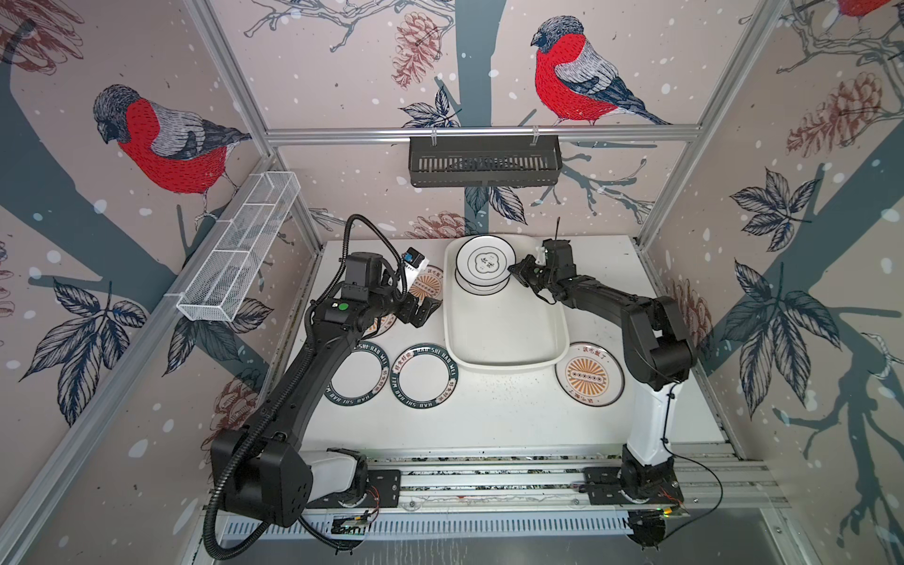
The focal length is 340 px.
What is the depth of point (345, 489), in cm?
62.2
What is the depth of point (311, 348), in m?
0.499
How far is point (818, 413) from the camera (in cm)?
64.2
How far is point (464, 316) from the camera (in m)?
1.033
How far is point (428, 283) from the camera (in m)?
1.112
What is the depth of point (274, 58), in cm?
81.4
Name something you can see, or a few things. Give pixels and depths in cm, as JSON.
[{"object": "black hanging wire basket", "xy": [433, 162], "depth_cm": 95.6}, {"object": "aluminium frame top bar", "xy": [649, 133], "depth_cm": 94.0}]
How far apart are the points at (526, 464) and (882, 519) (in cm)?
58.7
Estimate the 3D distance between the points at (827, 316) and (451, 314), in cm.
80.5
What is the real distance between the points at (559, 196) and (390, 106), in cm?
59.7
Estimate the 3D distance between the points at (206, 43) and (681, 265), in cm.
140.1
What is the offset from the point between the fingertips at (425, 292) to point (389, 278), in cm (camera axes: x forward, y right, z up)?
-7.5, -7.0, 3.3
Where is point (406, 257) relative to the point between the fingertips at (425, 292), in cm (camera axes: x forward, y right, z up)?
-12.7, -2.4, 7.5
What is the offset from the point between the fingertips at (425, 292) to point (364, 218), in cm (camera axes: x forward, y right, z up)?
-14.9, -10.0, 14.8
